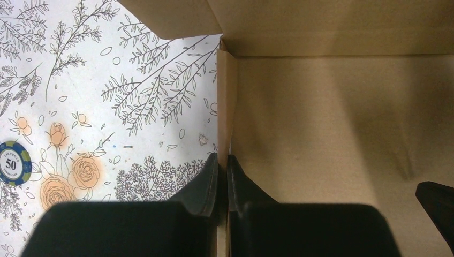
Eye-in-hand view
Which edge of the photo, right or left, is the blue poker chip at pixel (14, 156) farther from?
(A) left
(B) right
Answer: B
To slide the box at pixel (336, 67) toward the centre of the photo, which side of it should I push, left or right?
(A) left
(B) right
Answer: B
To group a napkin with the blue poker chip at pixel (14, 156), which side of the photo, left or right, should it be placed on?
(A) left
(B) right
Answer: A
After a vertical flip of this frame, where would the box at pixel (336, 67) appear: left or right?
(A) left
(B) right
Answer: B
